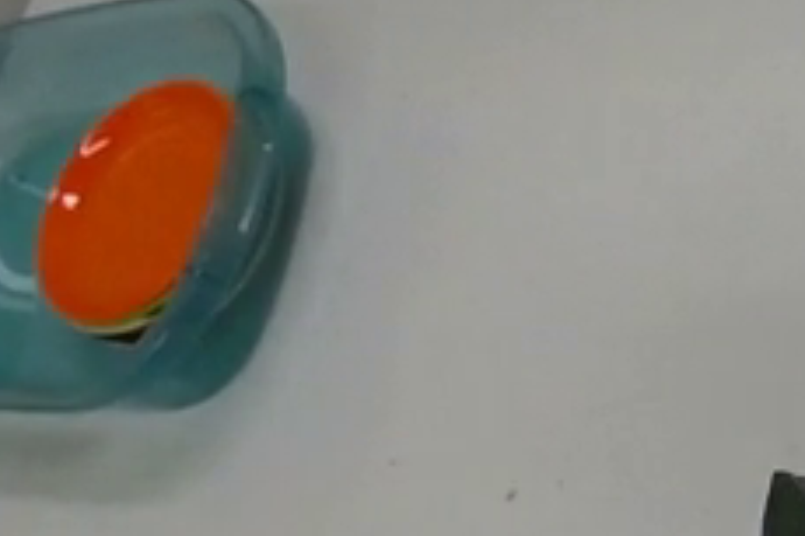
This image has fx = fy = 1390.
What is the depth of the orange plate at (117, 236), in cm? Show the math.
True size ≈ 14.8 cm
Edges: (87, 326), (169, 80)
Size in pixels = √((169 - 87)² + (326 - 80)²) = 259 px
Depth = focal length · true size / size in pixels = 1390 · 14.8 / 259 = 79.4 cm
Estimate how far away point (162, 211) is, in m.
0.758
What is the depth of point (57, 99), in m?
0.914
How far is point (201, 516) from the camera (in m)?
0.717
